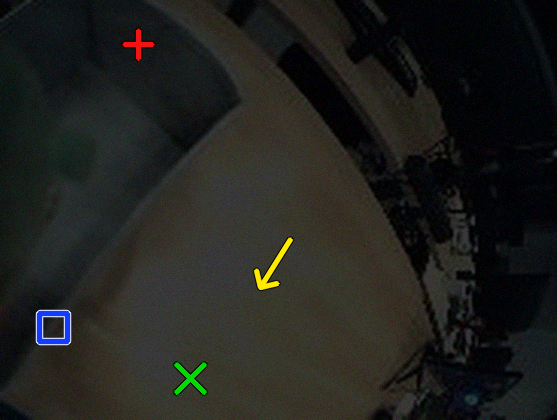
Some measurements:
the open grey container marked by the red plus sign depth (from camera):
0.176 meters
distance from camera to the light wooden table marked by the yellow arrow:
0.362 meters
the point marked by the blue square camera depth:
0.088 meters
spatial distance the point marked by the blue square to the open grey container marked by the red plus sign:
0.266 meters
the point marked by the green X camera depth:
0.277 meters
